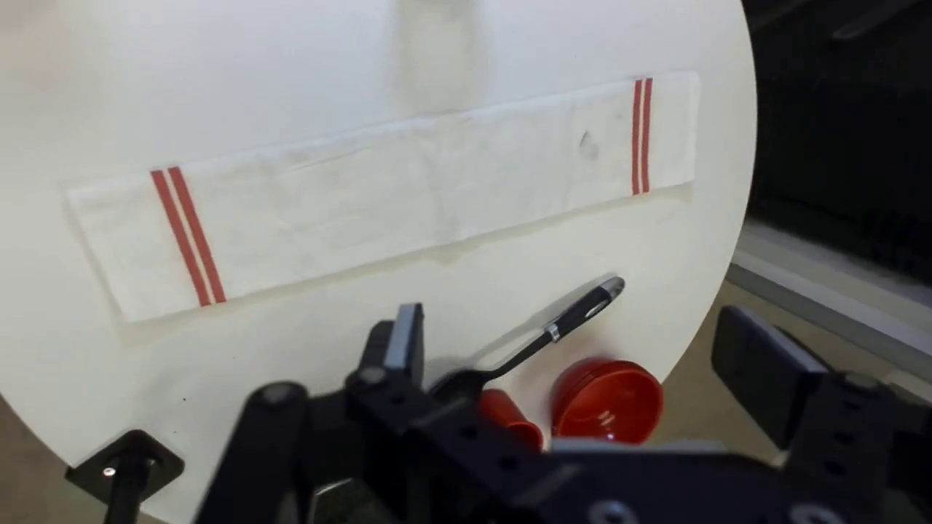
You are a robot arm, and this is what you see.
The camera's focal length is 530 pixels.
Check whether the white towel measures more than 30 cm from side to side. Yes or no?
No.
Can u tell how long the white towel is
Somewhere around 66.9 cm.
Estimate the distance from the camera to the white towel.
50.8 cm or so.
